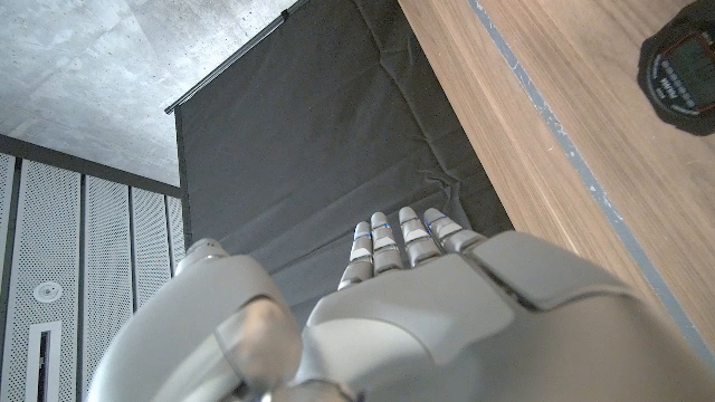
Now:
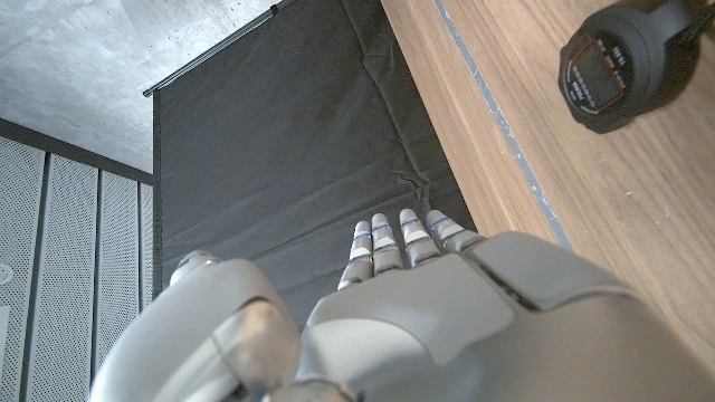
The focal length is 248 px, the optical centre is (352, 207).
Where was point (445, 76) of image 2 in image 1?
[475, 70]
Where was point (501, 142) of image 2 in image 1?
[548, 139]
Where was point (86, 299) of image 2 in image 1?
[126, 312]
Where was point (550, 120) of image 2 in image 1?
[617, 116]
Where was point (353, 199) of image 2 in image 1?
[380, 202]
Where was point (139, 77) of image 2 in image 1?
[159, 95]
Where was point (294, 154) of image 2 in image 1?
[316, 160]
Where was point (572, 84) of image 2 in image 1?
[660, 81]
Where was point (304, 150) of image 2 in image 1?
[326, 155]
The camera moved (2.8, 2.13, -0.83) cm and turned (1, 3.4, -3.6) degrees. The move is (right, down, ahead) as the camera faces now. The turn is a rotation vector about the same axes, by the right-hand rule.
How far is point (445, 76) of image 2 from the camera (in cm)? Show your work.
Match in image 1: (475, 70)
Lens distortion: small, but non-square pixels can throw off triangulation
Depth by eye ~ 42.5 cm
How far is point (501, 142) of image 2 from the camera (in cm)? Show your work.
Match in image 1: (548, 139)
Lens distortion: small
Corrected for the turn = (548, 139) rotated by (-1, -3.4, 3.6) degrees = (528, 158)
Parallax in x = 528 - 501 = 27 px
Pixels from centre = 528 - 352 = 176 px
Depth = (focal length * move right - pixels from centre * move ahead) / parallax = (248 * 2.8 - 176 * (-0.83)) / 27 = (694.4 - (-146.08)) / 27 = 840.48 / 27 = 31.1 cm
